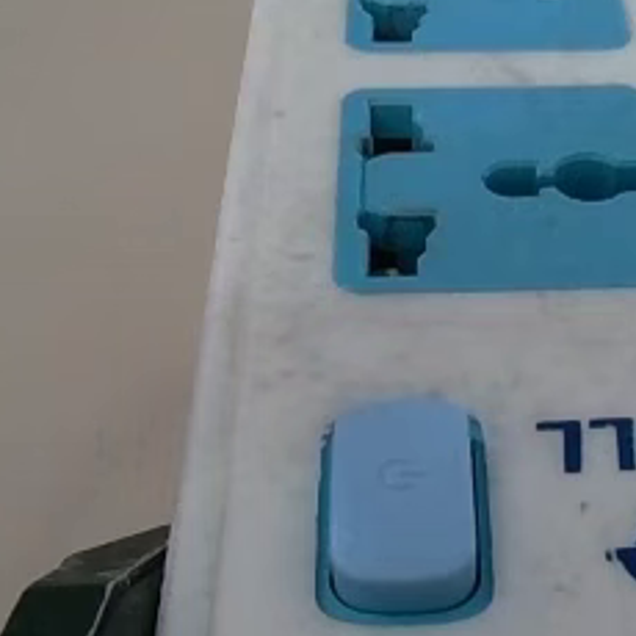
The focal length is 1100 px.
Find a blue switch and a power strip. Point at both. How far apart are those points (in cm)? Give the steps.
Blue switch: at (402, 526), depth ~ 7.6 cm
Power strip: at (543, 604), depth ~ 7.5 cm
Gap across the image ~ 1.1 cm
Depth gap = 7.6 - 7.5 = 0.1 cm
Distance = sqrt(gap across the image**2 + depth gap**2) = sqrt(1.1**2 + 0.1**2) = 1.1 cm
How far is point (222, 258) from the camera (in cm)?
10.0
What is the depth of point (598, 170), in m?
0.11
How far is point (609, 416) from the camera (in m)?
0.09
